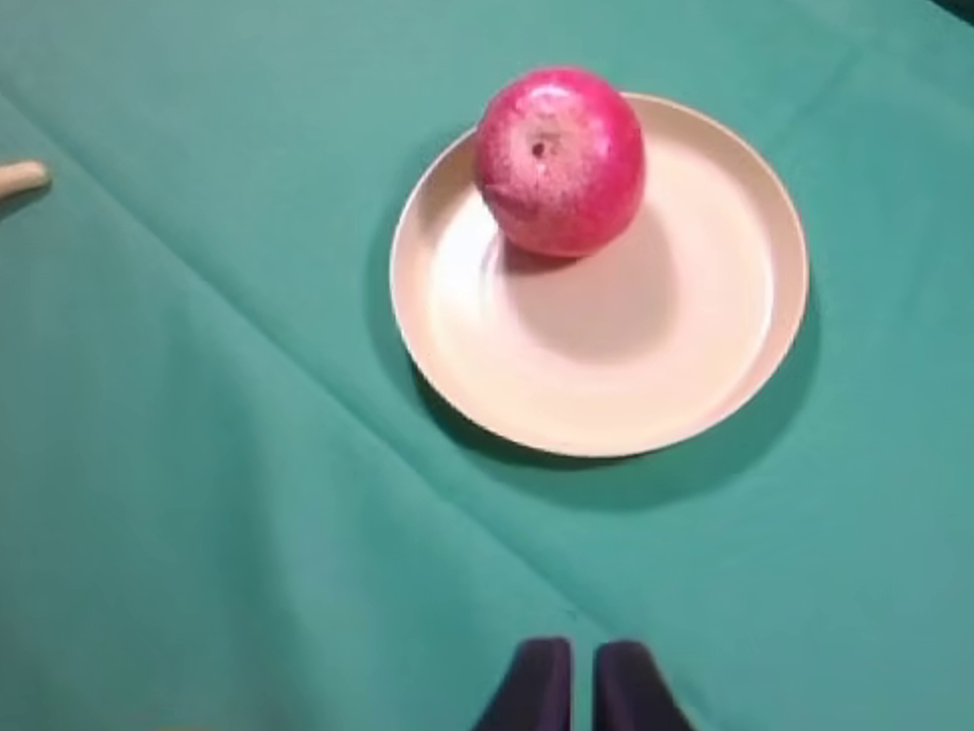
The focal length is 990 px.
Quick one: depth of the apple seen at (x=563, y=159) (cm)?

I'd estimate 39.7 cm.

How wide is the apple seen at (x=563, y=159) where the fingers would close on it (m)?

0.070 m wide.

